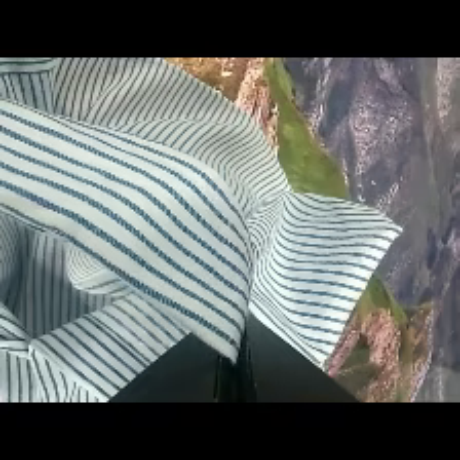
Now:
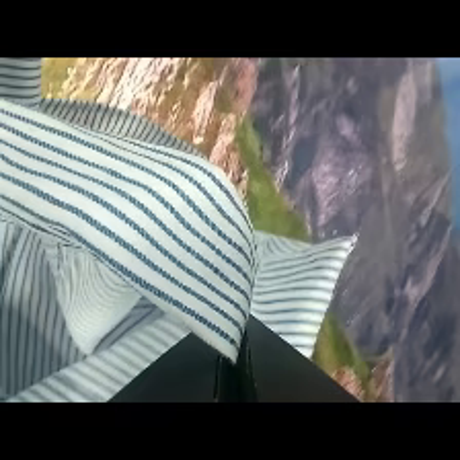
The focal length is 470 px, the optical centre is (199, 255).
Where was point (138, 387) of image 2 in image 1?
on the gripper
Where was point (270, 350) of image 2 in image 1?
on the gripper
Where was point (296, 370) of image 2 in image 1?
on the gripper
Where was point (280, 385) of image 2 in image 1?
on the gripper
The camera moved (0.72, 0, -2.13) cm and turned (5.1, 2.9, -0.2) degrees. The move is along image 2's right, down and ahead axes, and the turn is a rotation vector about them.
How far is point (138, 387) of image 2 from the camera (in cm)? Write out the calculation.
Match in image 1: it moves with the camera, so can't triangulate
Depth ≈ 10.7 cm
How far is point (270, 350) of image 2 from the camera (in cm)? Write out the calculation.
Match in image 1: it moves with the camera, so can't triangulate
Depth ≈ 12.9 cm
